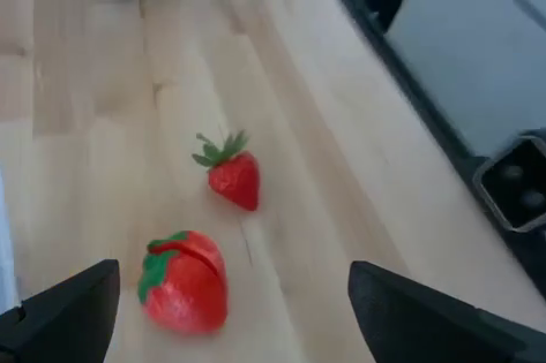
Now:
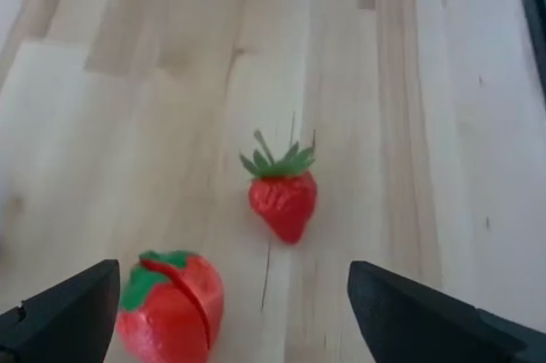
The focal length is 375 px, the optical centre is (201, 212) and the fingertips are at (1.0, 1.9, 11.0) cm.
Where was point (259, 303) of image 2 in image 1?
[247, 262]
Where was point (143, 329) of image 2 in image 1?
[171, 296]
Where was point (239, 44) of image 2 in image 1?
[155, 80]
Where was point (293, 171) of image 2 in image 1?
[236, 150]
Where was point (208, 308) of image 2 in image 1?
[217, 265]
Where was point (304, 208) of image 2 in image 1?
[253, 179]
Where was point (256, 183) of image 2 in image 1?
[212, 172]
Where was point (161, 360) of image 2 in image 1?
[192, 320]
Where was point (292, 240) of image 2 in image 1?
[253, 207]
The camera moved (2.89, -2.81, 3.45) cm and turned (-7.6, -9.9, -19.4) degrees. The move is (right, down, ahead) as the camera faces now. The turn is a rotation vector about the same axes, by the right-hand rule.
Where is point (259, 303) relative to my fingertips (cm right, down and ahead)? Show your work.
Same point in image 1: (247, 262)
Lens distortion: small
Without the rotation = (247, 262) rotated by (7.6, 9.9, 19.4) degrees = (301, 237)
Shift in y = 237 - 303 = -66 px
Pixels from centre = 237 - 212 = 25 px
Depth = (focal length * move down - pixels from centre * move ahead) / shift = (375 * (-2.81) - 25 * 3.45) / (-66) = (-1053.75 - 86.25) / (-66) = -1140 / (-66) = 17.3 cm
Right of the camera = (x - centre x) * depth / focal length = (259 - 201) * 17.3 / 375 = 2.7 cm
Down from the camera = (y - centre y) * depth / focal length = (303 - 212) * 17.3 / 375 = 4.2 cm
Offset = (right, down, depth) - fingertips = (2.7, 4.2, 17.3) - (1.0, 1.9, 11.0) = (1.7, 2.3, 6.3) cm
Would the fingertips close on that exact spot? no
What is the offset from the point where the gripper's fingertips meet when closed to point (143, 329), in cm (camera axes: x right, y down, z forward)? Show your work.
Same point in image 1: (171, 296)
Lens distortion: small
Without the rotation = (171, 296) rotated by (7.6, 9.9, 19.4) degrees = (217, 242)
Shift in y = 242 - 329 = -87 px
Pixels from centre = 242 - 212 = 30 px
Depth = (focal length * move down - pixels from centre * move ahead) / shift = (375 * (-2.81) - 30 * 3.45) / (-87) = (-1053.75 - 103.5) / (-87) = -1157.25 / (-87) = 13.3 cm
Right of the camera = (x - centre x) * depth / focal length = (143 - 201) * 13.3 / 375 = -2.1 cm
Down from the camera = (y - centre y) * depth / focal length = (329 - 212) * 13.3 / 375 = 4.1 cm
Offset = (right, down, depth) - fingertips = (-2.1, 4.1, 13.3) - (1.0, 1.9, 11.0) = (-3.1, 2.2, 2.3) cm
Would the fingertips close on that exact spot? no
